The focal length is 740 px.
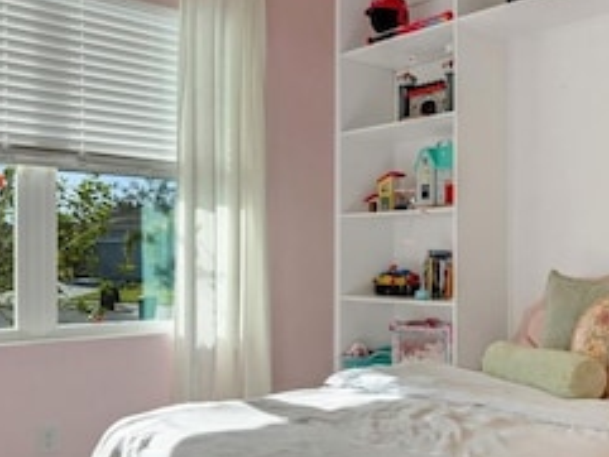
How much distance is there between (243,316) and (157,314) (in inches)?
15.4

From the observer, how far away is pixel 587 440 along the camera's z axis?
183 cm

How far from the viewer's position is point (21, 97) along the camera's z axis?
11.1 ft

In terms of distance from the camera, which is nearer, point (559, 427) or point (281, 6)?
point (559, 427)

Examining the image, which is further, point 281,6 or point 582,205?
point 281,6

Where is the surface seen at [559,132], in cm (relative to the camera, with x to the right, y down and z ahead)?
(121, -45, 336)

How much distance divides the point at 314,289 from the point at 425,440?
221 cm

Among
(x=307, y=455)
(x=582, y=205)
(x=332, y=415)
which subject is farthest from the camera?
(x=582, y=205)

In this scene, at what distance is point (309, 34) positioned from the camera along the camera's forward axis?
13.6ft

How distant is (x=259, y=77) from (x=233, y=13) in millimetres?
311

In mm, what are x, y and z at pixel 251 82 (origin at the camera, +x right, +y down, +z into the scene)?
(-225, -709, 3791)

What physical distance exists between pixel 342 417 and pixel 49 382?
1.66m

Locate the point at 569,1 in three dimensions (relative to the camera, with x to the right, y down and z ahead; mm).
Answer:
(1128, -963, 3039)

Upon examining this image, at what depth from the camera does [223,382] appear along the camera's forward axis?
3.63 m

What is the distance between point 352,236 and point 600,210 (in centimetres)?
145

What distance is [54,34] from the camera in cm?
346

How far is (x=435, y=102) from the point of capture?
12.8 feet

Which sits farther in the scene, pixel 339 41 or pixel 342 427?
pixel 339 41

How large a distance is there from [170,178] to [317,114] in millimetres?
894

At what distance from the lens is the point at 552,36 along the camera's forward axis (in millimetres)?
3409

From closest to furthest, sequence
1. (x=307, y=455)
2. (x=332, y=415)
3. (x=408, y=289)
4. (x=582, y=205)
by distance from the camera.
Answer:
(x=307, y=455), (x=332, y=415), (x=582, y=205), (x=408, y=289)

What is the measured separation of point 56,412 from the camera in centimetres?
341

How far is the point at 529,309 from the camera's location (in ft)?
11.0
